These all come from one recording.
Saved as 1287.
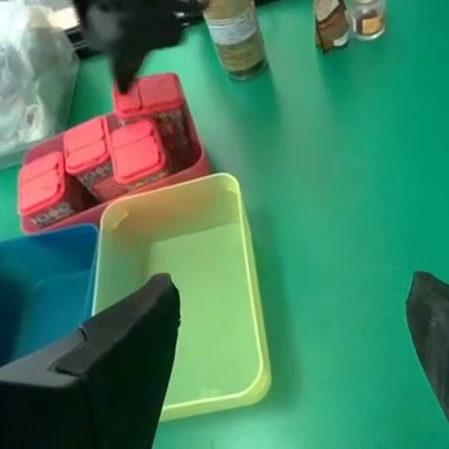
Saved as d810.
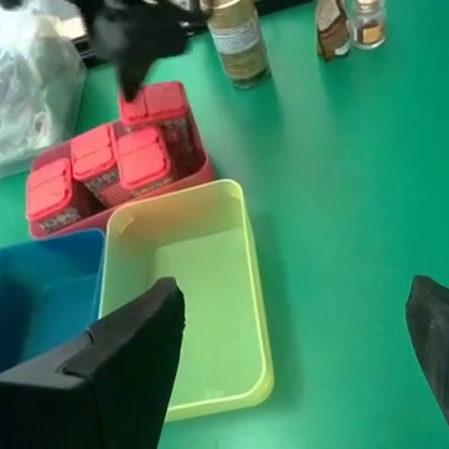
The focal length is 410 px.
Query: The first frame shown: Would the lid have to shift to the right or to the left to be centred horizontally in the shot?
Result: right
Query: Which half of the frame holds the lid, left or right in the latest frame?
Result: left
